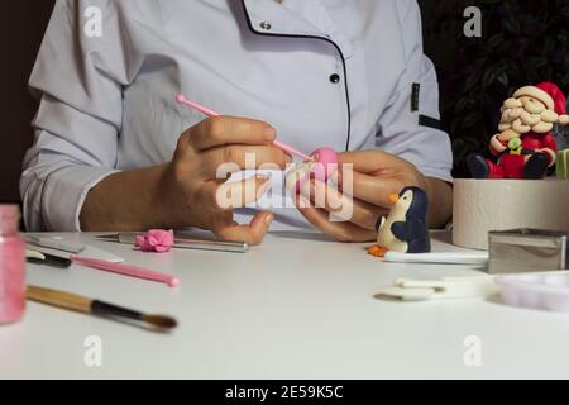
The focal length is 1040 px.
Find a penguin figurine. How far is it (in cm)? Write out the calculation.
Pixel: (403, 224)
Endpoints: (382, 256), (420, 189)
Apparent size = √((420 − 382)² + (256 − 189)²) = 77 px
True size ≈ 6.8 cm
Distance = focal length × true size ÷ apparent size = 1040 × 6.8 ÷ 77 = 91.8 cm
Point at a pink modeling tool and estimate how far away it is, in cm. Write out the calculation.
Pixel: (215, 114)
Endpoints: (176, 98), (312, 160)
Apparent size = √((312 − 176)² + (160 − 98)²) = 149 px
True size ≈ 13.7 cm
Distance = focal length × true size ÷ apparent size = 1040 × 13.7 ÷ 149 = 95.6 cm
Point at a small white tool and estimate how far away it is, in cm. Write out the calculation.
Pixel: (440, 289)
Endpoints: (379, 291), (496, 286)
Apparent size = √((496 − 379)² + (291 − 286)²) = 117 px
True size ≈ 8.5 cm
Distance = focal length × true size ÷ apparent size = 1040 × 8.5 ÷ 117 = 75.6 cm
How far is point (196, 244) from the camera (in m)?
0.969
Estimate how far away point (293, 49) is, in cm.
124.2
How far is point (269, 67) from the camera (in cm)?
124.1
